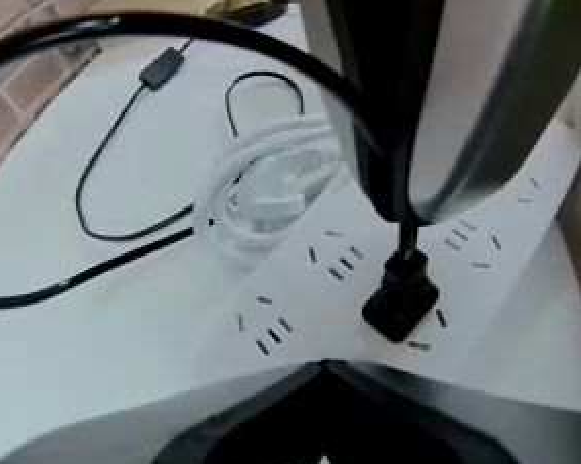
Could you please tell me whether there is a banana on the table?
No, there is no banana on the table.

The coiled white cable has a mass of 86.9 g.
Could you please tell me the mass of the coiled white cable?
The coiled white cable has a mass of 86.9 g.

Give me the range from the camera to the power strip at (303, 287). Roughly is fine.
13 cm.

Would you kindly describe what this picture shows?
A close view of a white table shows a white power strip with a black plug in it, a coiled white cable, some black cords and dark and silver gripper parts at the edges.

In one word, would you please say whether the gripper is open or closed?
Open

